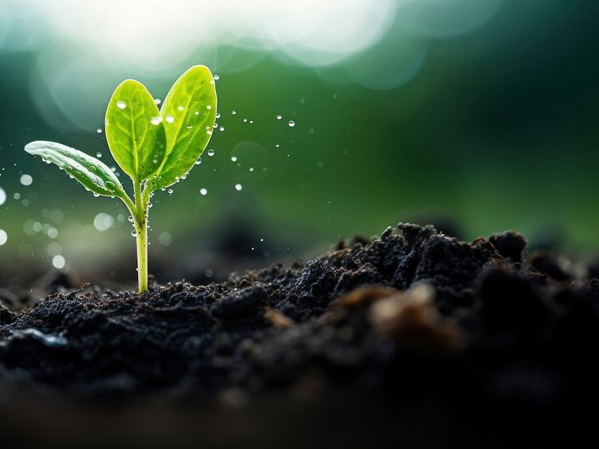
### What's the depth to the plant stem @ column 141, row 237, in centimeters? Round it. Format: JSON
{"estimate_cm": 20}

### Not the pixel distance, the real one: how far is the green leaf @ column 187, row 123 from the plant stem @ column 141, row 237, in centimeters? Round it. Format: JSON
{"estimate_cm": 3}

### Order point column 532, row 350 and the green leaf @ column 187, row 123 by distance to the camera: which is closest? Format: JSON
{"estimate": "point column 532, row 350"}

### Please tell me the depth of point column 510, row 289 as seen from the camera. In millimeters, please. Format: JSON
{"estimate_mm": 139}

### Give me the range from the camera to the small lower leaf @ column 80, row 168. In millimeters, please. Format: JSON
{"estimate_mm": 191}

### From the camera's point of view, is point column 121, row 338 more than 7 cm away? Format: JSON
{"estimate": true}

